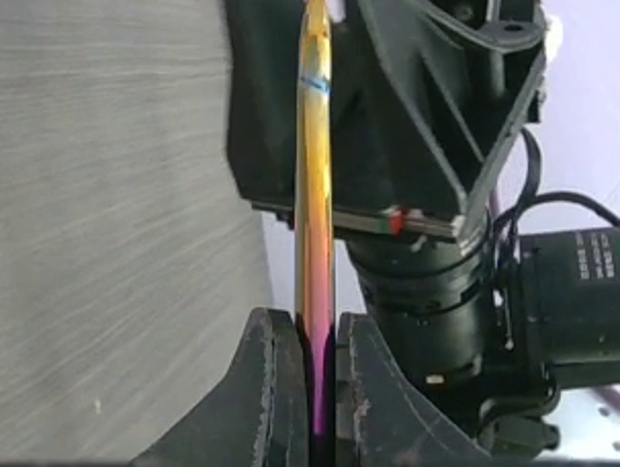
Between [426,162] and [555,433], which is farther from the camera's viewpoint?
[555,433]

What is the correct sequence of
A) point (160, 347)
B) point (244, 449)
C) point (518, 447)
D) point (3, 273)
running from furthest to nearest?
point (160, 347), point (3, 273), point (518, 447), point (244, 449)

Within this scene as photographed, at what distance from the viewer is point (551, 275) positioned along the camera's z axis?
1.059ft

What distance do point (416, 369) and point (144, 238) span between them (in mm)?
261

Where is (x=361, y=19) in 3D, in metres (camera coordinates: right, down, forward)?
(0.013, -0.056, 0.209)

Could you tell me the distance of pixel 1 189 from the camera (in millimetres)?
399

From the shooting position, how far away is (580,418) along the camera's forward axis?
0.381 metres

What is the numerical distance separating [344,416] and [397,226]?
16.7cm

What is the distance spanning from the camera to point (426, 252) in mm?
295

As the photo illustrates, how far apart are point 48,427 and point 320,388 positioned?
335 mm

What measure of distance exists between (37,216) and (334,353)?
1.117 feet

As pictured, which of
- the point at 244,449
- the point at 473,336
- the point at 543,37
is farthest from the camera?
the point at 473,336

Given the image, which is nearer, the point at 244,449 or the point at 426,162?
the point at 244,449

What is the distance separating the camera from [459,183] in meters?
0.254

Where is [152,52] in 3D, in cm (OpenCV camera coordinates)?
(-11.5, -13.2, 58.9)

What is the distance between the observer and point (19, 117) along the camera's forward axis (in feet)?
1.381

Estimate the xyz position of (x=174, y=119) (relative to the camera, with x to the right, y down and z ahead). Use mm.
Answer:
(-103, -87, 619)

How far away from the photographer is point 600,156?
75.7 centimetres

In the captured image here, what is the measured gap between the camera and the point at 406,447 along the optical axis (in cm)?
8.5

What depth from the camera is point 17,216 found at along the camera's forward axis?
0.410 meters

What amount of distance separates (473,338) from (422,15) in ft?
0.496
